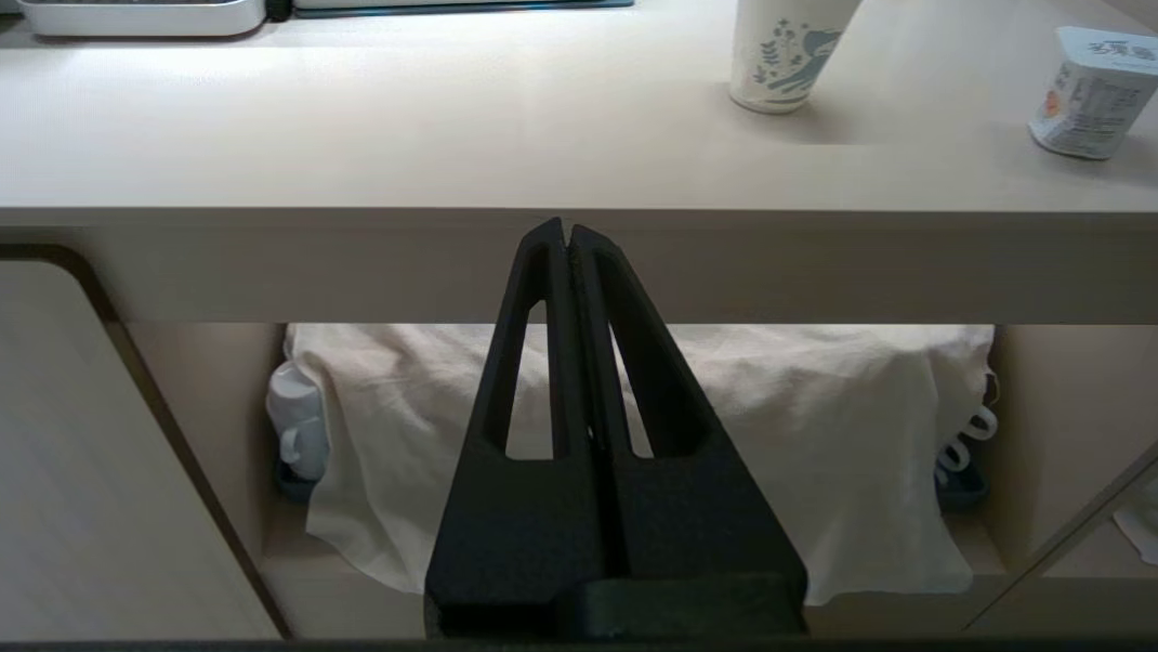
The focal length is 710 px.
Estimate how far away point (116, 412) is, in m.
0.52
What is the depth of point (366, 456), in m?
0.74
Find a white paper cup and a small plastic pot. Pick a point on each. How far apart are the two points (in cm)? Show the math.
White paper cup: at (792, 30), depth ≈ 43.8 cm
Small plastic pot: at (1095, 89), depth ≈ 41.3 cm
Gap in the image plane ≈ 17.5 cm
Depth gap = 43.8 - 41.3 = 2.5 cm
Distance = sqrt(gap in the image plane^2 + depth gap^2) = sqrt(17.5^2 + 2.5^2) = 17.7 cm
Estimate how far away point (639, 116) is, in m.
0.48
